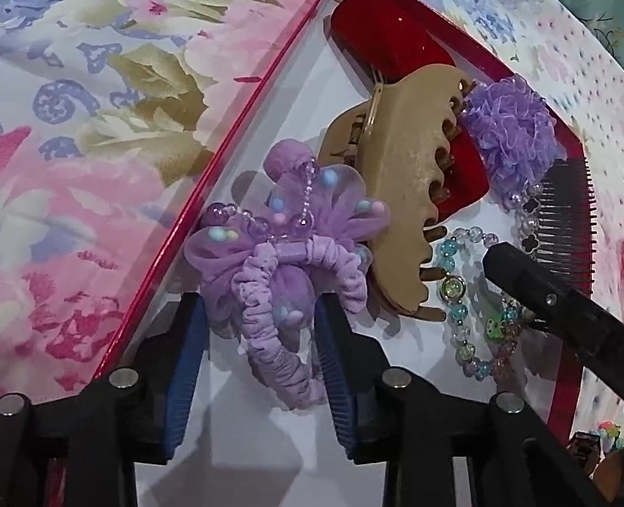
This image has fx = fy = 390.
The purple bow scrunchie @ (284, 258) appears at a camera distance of 114 mm.
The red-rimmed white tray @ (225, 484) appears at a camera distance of 117 mm.
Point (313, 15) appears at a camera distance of 170 mm.
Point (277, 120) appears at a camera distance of 161 mm.
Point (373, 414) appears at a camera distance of 75 mm.
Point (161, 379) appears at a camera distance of 77 mm.
